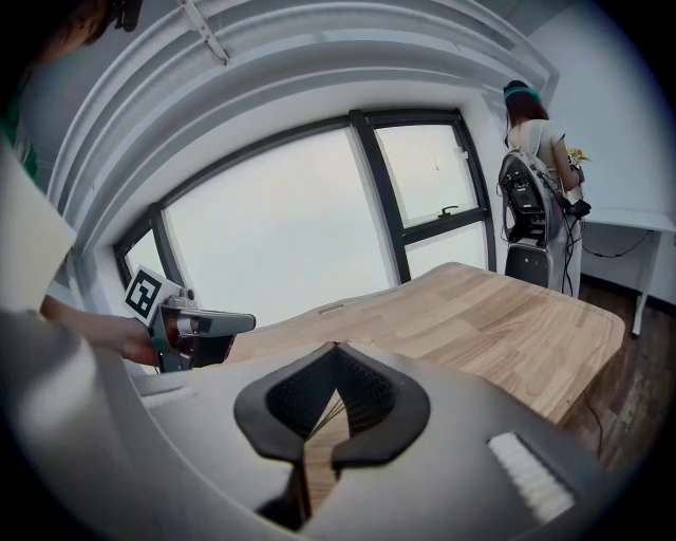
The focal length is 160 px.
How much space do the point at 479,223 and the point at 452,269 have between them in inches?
33.07

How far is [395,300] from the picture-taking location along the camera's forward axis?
0.607 m

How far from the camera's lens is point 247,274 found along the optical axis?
1.032 meters

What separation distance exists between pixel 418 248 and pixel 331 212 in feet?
2.169

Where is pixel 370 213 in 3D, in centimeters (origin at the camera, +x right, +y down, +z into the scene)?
(20.4, -33.1, 102.1)

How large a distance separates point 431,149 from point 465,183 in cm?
39.4

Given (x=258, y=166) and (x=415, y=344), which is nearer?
(x=415, y=344)

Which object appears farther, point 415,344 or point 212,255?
point 212,255

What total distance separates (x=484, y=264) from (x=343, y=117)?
1634 mm

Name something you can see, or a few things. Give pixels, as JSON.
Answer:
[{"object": "big dark-framed window", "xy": [317, 222]}]

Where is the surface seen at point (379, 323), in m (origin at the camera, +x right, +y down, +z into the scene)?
(0.133, 0.198, 0.502)

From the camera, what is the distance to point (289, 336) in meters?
0.586

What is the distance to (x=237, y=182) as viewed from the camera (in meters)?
0.910

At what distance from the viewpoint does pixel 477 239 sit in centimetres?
110.4

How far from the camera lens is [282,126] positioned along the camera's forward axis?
76.7 centimetres

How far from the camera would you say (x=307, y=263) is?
1050mm

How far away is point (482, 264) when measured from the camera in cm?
115.2

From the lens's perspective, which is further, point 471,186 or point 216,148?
point 471,186
